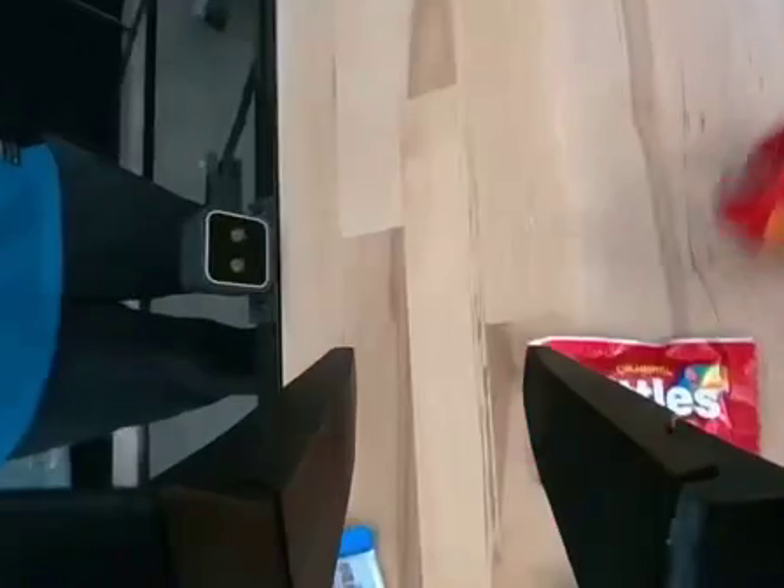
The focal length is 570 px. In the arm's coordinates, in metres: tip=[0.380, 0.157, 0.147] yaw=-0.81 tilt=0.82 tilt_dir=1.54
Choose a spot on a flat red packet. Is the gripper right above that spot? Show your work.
Flat red packet: at (685, 389)
Spot straight below the gripper: (646, 373)
Error right in the image ≈ 0.013 m
Error up in the image ≈ -0.005 m
Image right, in the arm's axes = (cos(yaw), sin(yaw)) = (cos(-0.81), sin(-0.81)) = (0.689, -0.724)
Image up, in the arm's axes = (-sin(yaw), cos(yaw)) = (0.724, 0.689)
Move = error right × image right + error up × image up = 0.013 × (0.689, -0.724) + (-0.005) × (0.724, 0.689) = (0.005, -0.013) m
Goal = tip + move = (0.380, 0.157) + (0.005, -0.013) = (0.385, 0.144) m
Distance to move = √(0.005² + (-0.013)²) = 0.014 m
Lined up (within 0.02 m)? 0.014 < 0.02, so yes
